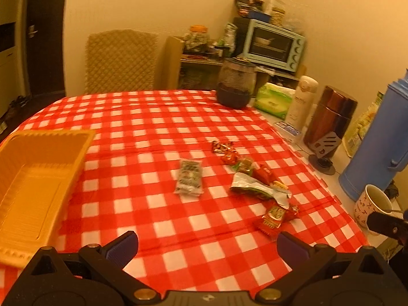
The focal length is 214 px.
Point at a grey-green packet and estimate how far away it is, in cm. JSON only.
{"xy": [189, 178], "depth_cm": 36.6}
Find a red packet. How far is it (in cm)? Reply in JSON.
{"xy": [272, 219], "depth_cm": 32.2}
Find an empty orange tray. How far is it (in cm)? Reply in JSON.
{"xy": [28, 178], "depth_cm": 31.0}
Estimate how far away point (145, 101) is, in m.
0.633
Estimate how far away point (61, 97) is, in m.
2.264
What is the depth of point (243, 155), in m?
0.487
